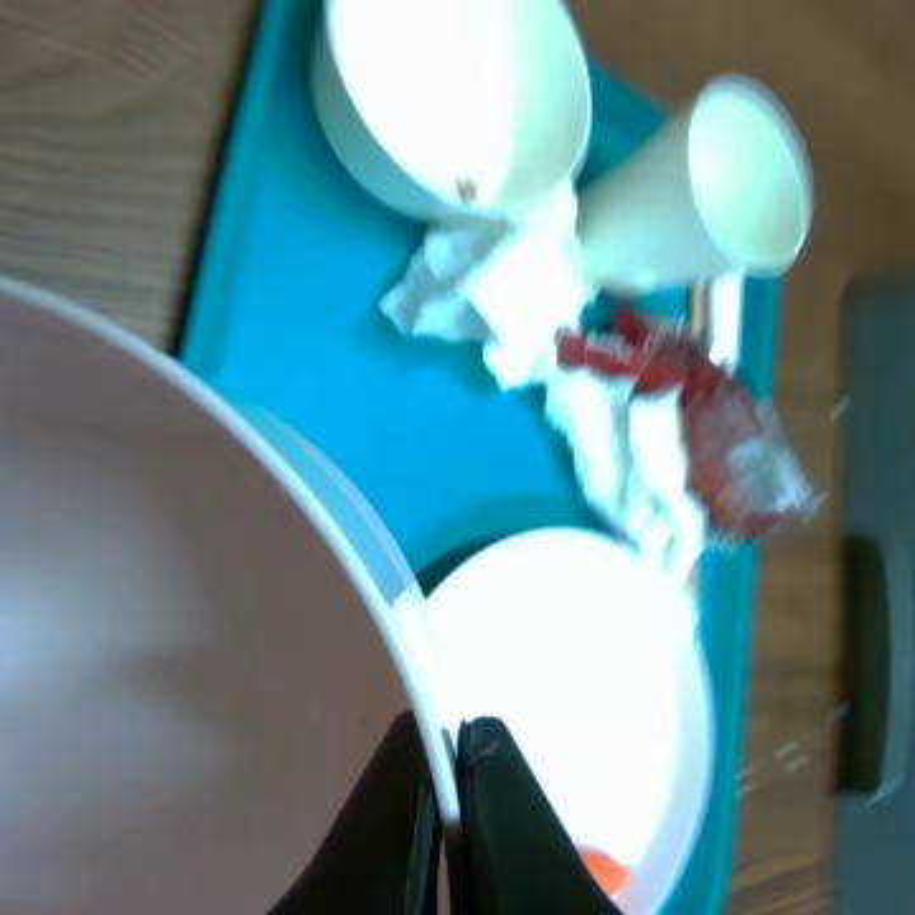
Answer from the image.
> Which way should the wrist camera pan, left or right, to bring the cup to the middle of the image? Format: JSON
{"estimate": "right"}
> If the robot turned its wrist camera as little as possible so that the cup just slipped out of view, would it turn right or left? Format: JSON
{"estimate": "left"}
